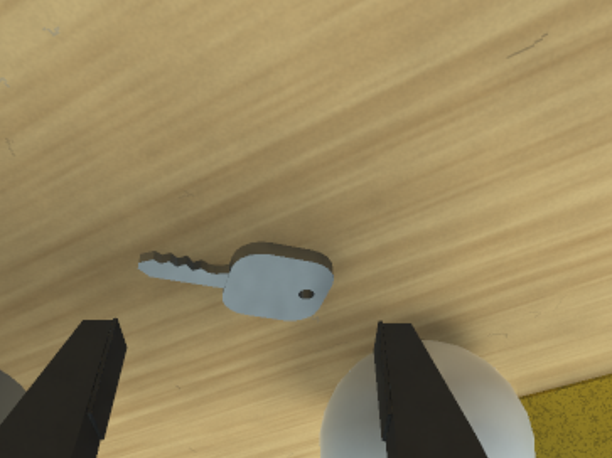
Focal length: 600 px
The ball sits on which side of the fingers, left or right?
right

Give the straight-line distance between the key and the tool tip. Report lengths in cm. Leave out the unit.
1.9

